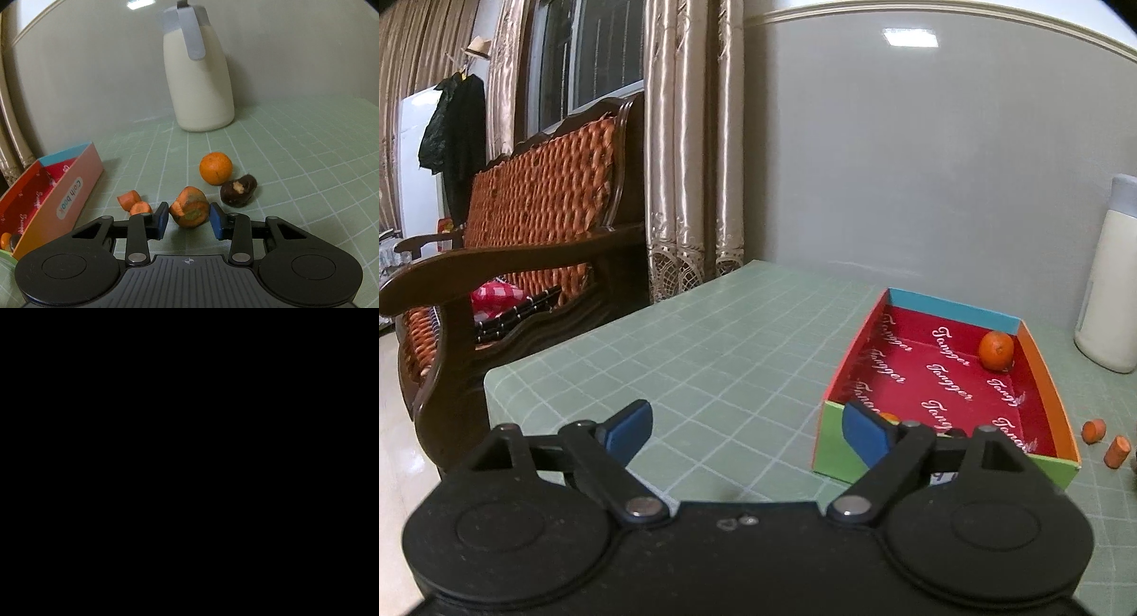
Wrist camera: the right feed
<question>Which is farther out, the wooden bench at pixel x=522, y=228 or the green grid mat at pixel x=710, y=341?</question>
<answer>wooden bench</answer>
<question>Tell which is farther away: the colourful cardboard box at pixel x=1043, y=374 or the orange at pixel x=996, y=349.</question>
<answer>orange</answer>
<question>Depth reading at pixel x=774, y=43 (mm)? A rough figure will do. Just the number.</question>
<answer>555</answer>
